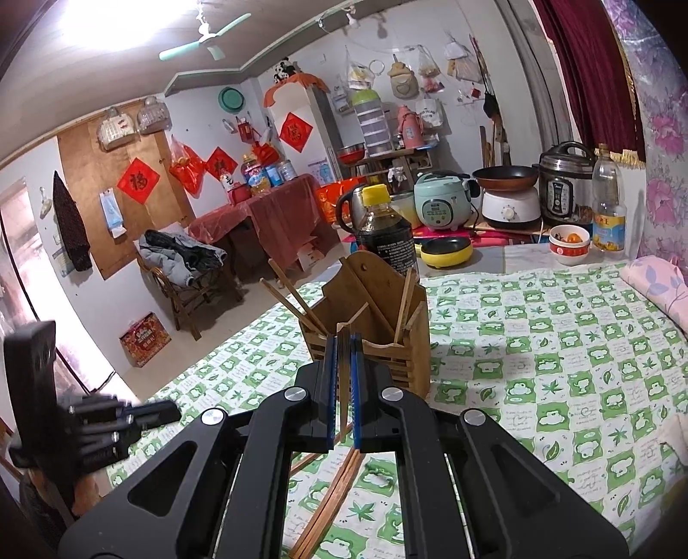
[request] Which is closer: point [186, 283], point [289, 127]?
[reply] point [186, 283]
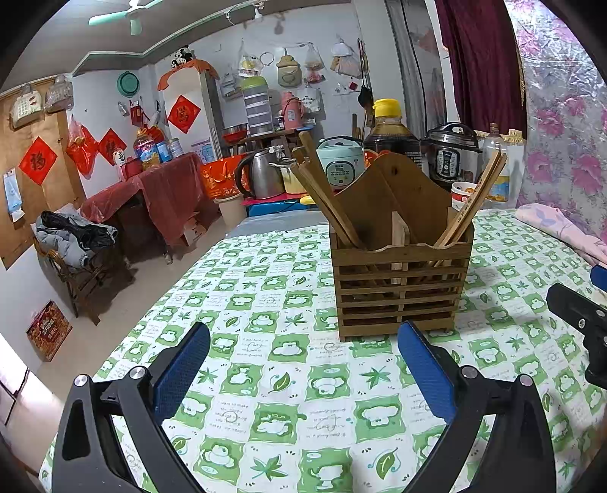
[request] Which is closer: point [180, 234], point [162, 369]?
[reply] point [162, 369]
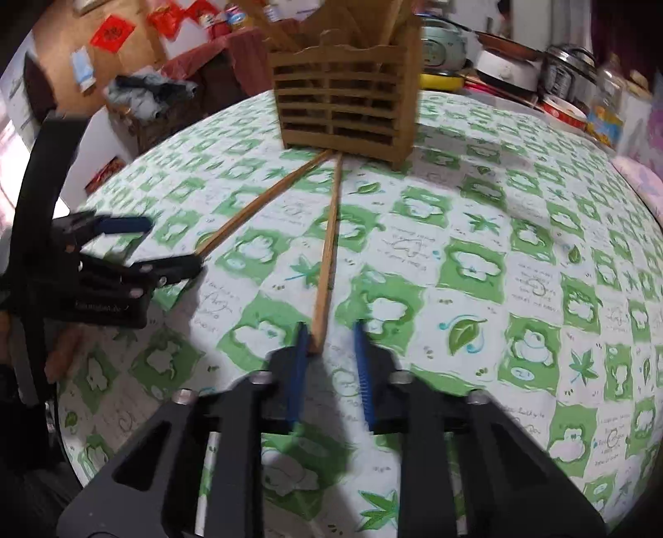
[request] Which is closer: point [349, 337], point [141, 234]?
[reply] point [349, 337]
